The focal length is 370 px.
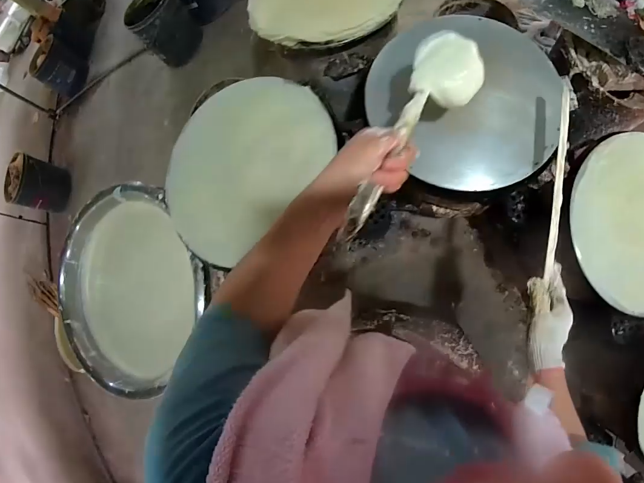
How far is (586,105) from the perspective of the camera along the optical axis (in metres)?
0.74

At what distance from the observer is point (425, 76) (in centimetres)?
45.0

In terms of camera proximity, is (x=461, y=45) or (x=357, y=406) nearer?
(x=357, y=406)

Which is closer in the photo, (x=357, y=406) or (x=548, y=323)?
(x=357, y=406)

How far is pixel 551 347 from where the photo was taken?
460 mm

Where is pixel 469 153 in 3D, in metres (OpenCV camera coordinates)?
(0.255, -0.159, 0.613)

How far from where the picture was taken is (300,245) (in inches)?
16.40

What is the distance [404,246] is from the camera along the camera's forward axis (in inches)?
53.63

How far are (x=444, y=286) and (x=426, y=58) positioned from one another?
1014 mm

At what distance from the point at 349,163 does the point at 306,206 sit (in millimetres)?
64

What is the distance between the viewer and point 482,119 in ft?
1.97

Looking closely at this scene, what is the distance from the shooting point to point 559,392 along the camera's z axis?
0.43 m

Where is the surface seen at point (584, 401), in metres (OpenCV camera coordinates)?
(0.680, 0.457, 0.765)

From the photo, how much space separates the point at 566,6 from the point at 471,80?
479 mm

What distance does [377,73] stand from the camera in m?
0.66

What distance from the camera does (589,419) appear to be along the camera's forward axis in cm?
74.5

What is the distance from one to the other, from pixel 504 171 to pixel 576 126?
1.562 feet

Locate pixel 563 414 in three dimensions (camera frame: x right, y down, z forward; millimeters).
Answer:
(325, 258, 411)

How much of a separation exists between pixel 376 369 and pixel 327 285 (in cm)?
116.8

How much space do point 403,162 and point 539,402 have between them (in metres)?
0.28
